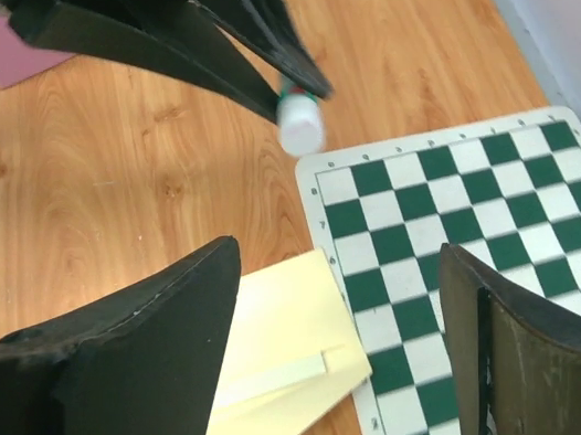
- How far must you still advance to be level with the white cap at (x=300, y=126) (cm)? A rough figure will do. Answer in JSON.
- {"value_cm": 7}
